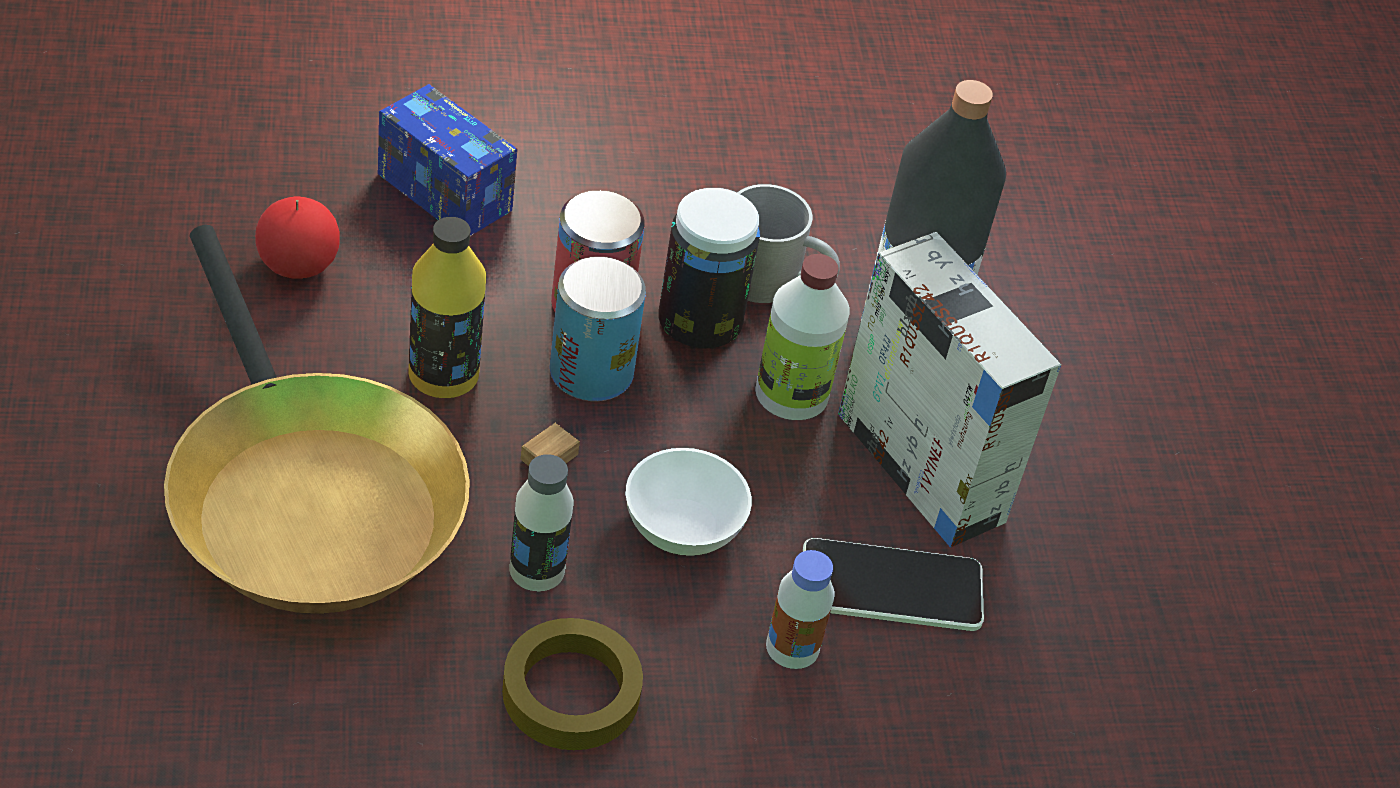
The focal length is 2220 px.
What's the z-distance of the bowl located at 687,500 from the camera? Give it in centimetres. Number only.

186

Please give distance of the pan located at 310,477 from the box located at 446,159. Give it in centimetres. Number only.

34

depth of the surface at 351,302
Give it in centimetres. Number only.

197

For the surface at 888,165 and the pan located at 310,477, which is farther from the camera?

surface at 888,165

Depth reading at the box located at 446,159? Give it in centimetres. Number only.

200

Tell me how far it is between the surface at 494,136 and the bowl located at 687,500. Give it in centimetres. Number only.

41

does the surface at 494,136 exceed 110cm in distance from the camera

Yep

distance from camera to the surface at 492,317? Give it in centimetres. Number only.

198

